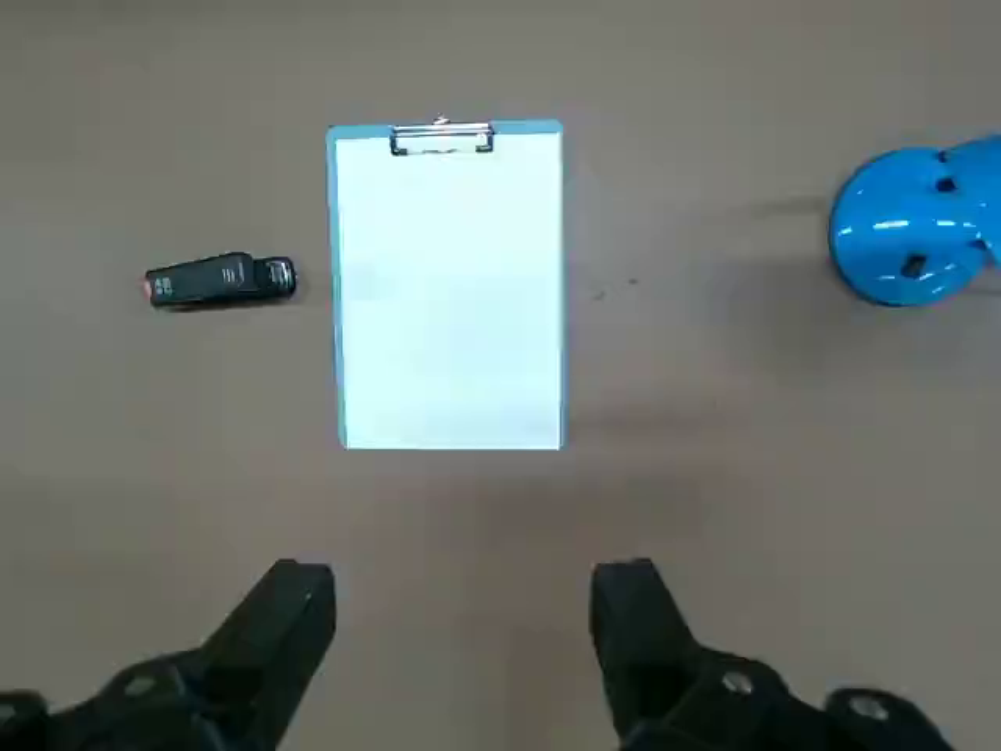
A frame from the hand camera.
1. Ignore everything else; how wide is the clipboard near 337,266?
Options: 421 mm | 223 mm
223 mm
2. Give the depth of the clipboard near 337,266 relative to the camera.
Options: 2852 mm | 580 mm | 987 mm | 1678 mm
580 mm
3. please estimate depth for the clip near 441,140
Options: 557 mm | 1185 mm | 1729 mm | 812 mm
557 mm
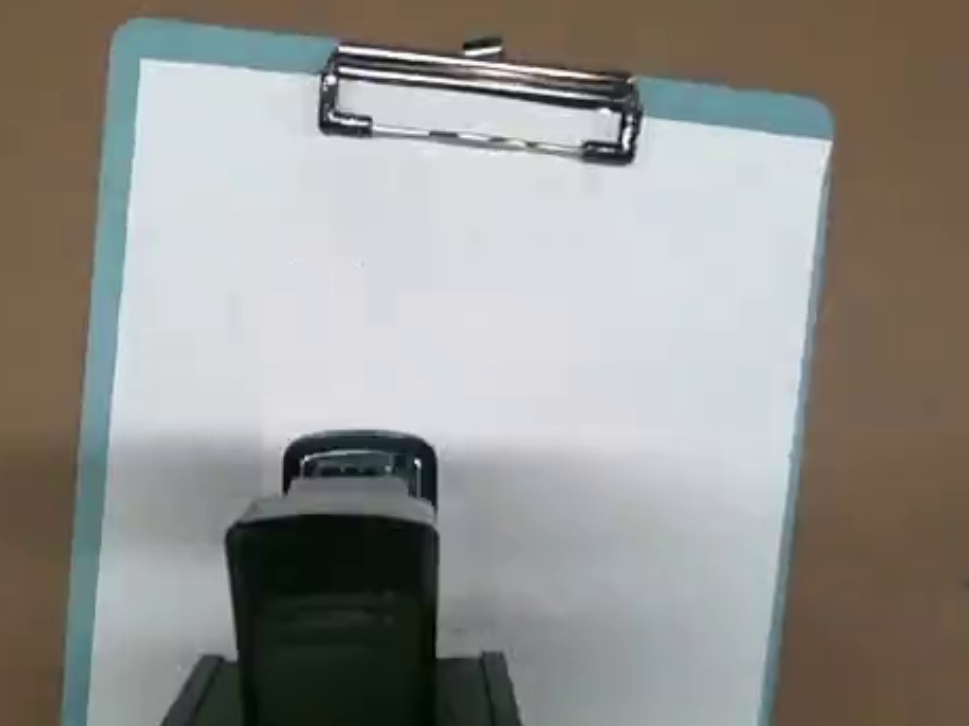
4. Ignore everything else; how wide is the metal clip near 479,100?
Options: 54 mm | 32 mm | 92 mm
32 mm
5. Give the depth of the metal clip near 479,100 relative to the camera.
Options: 741 mm | 244 mm | 425 mm
244 mm
6. please estimate depth for the black stapler near 337,597
Options: 67 mm | 39 mm | 114 mm
114 mm
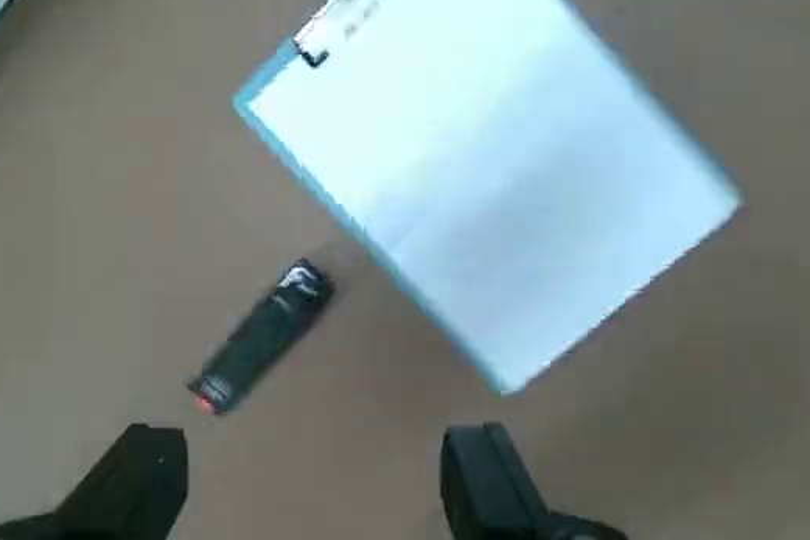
7. Ignore everything else; how wide is the stapler near 260,338?
Options: 278 mm | 142 mm | 37 mm | 73 mm
37 mm
8. Give the depth of the stapler near 260,338 relative to the camera.
Options: 404 mm | 805 mm
404 mm
